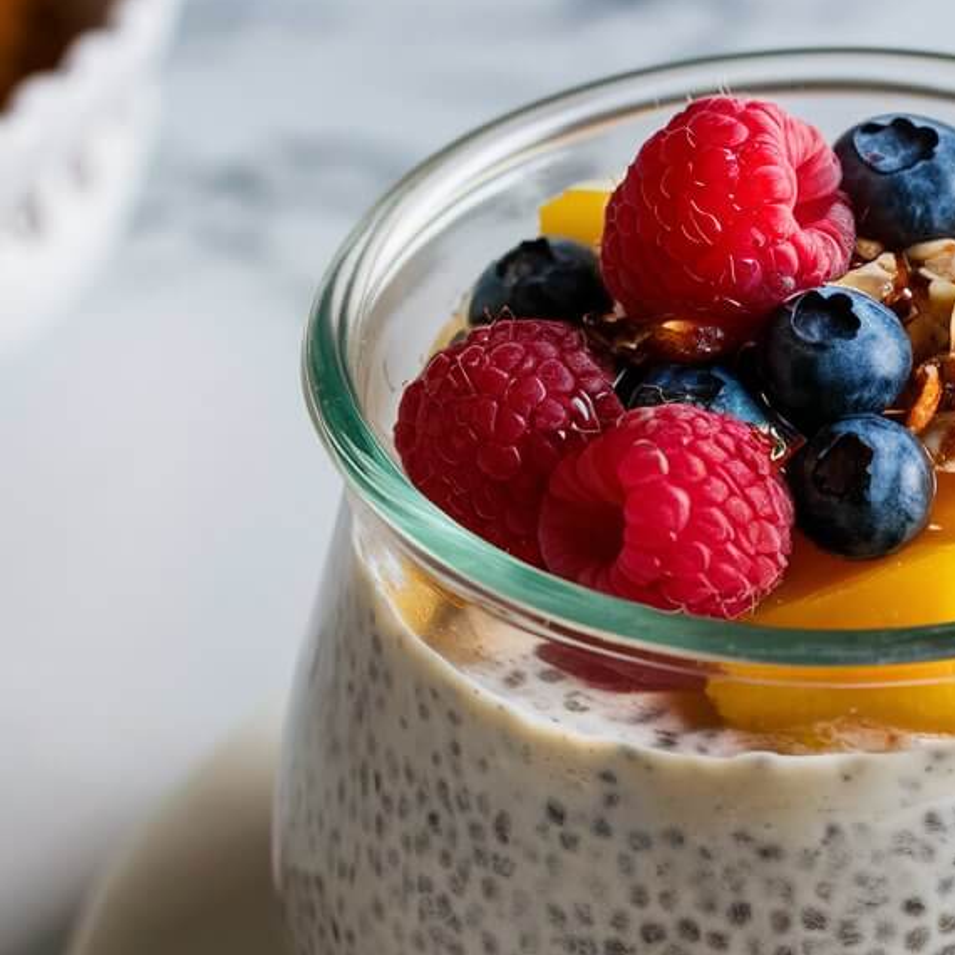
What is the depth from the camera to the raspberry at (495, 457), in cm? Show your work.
Opposite edges: (566, 325), (459, 525)
True span across the view ≈ 2.1 cm
Span in the image = √((566 - 459)² + (525 - 325)²) = 227 px
Focal length ≈ 5790 px
Depth = focal length × true span / span in the image = 5790 × 2.1 / 227 = 53.6 cm
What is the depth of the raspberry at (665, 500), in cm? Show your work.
Opposite edges: (539, 515), (793, 515)
True span across the view ≈ 2.3 cm
Span in the image = 793 - 539 = 254 px
Depth = focal length × true span / span in the image = 5790 × 2.3 / 254 = 52.4 cm
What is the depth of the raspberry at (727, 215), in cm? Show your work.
Opposite edges: (602, 232), (855, 232)
True span across the view ≈ 2.3 cm
Span in the image = 855 - 602 = 253 px
Depth = focal length × true span / span in the image = 5790 × 2.3 / 253 = 52.6 cm
